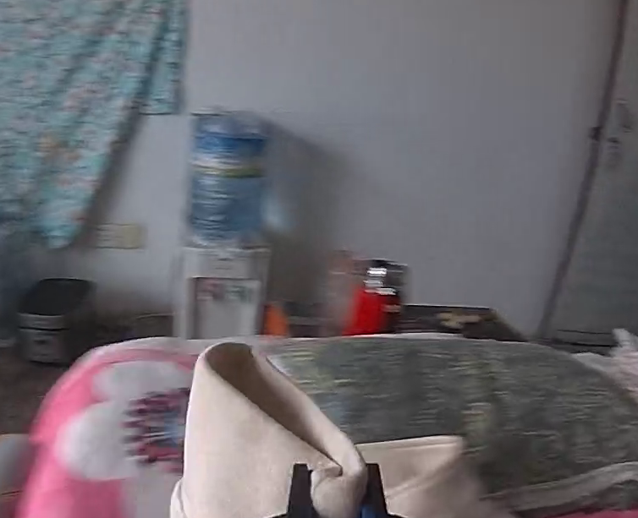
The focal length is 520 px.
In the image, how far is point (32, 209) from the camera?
156.4cm

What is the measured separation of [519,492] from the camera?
0.424 m

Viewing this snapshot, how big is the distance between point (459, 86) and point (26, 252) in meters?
1.544

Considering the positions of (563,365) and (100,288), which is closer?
(563,365)

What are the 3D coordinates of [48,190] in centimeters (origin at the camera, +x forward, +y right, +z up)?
(155.7, -88.4, 26.0)

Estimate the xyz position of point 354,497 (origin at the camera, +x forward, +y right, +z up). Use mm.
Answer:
(96, 7, -47)

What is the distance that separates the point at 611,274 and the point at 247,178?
151.1 cm

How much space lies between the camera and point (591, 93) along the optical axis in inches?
66.63

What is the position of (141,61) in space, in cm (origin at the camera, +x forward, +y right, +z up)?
(150.3, -54.8, 64.5)

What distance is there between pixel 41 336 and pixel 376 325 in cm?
119.3

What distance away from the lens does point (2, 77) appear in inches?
55.67

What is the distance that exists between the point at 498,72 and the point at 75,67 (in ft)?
4.526

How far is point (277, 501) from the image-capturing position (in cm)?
10.8

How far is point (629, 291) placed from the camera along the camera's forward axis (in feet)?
6.556

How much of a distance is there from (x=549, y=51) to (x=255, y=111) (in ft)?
3.425

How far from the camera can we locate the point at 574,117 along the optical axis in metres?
1.724

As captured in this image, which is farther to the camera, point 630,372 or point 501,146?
point 501,146

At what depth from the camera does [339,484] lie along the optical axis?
0.098 m

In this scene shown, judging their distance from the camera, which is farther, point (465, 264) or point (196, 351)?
point (465, 264)

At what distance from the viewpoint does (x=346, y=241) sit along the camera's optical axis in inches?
70.77

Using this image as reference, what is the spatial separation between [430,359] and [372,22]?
1.355 m
